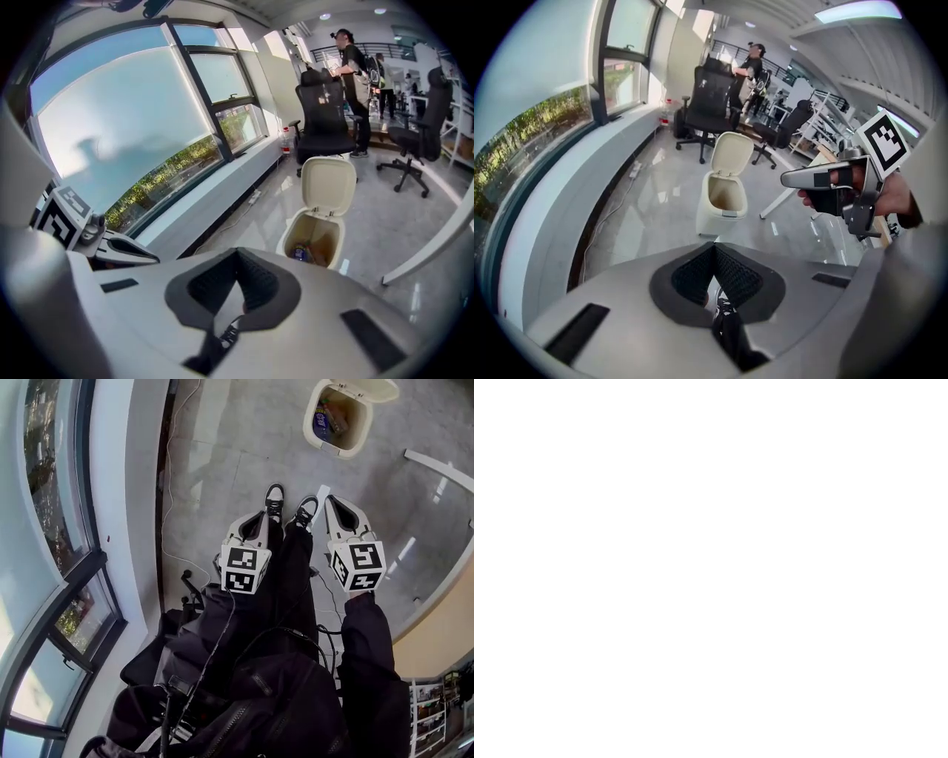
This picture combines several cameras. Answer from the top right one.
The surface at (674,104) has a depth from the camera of 1262 mm.
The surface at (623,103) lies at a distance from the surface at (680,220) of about 1586 mm.
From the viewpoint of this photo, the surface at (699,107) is 1169 mm away.
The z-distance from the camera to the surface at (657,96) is 1219 mm.
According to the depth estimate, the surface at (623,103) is 986 mm from the camera.
